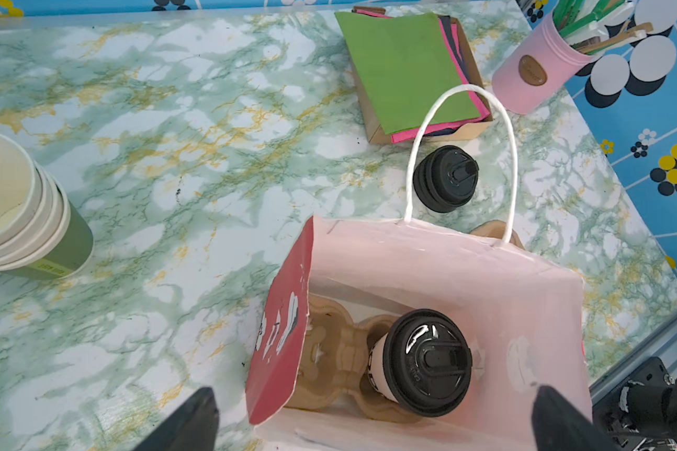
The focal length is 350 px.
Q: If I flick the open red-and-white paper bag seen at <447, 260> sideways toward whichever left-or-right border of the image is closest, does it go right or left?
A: Right.
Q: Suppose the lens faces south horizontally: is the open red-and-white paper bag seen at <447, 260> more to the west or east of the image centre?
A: West.
